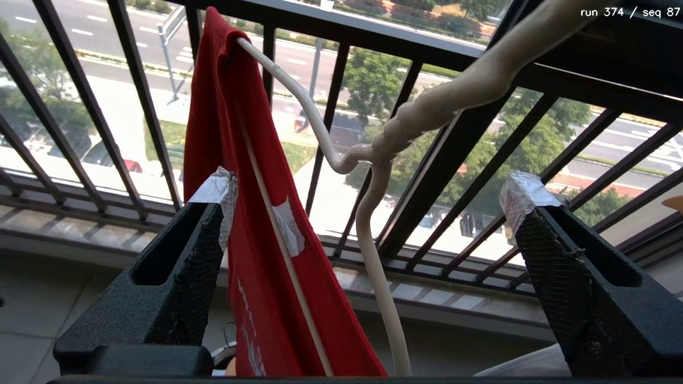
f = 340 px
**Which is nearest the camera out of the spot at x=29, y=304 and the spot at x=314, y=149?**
the spot at x=314, y=149

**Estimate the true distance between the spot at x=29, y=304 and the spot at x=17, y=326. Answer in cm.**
7.2 centimeters

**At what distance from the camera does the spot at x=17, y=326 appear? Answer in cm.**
113.7 centimeters

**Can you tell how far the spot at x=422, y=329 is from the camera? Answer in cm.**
133.0 centimeters

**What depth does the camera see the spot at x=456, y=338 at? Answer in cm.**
133.5 centimeters

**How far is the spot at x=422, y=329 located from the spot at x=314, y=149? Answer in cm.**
89.1 centimeters

